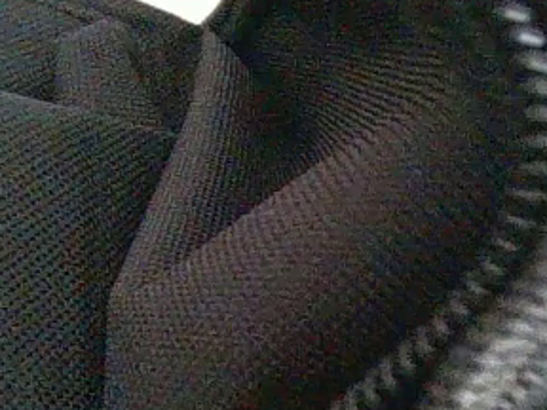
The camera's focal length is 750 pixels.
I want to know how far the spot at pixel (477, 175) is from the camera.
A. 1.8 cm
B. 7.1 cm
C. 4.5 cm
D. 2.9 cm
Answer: B
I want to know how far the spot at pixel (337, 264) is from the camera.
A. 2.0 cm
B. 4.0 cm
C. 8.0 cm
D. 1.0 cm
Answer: C
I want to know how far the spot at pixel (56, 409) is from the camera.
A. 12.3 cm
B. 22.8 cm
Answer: A
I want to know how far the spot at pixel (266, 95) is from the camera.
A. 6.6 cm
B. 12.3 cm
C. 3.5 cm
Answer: B
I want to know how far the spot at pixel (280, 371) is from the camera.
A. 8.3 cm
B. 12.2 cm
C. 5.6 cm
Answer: A
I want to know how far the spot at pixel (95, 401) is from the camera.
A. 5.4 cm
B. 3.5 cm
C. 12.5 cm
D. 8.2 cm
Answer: C
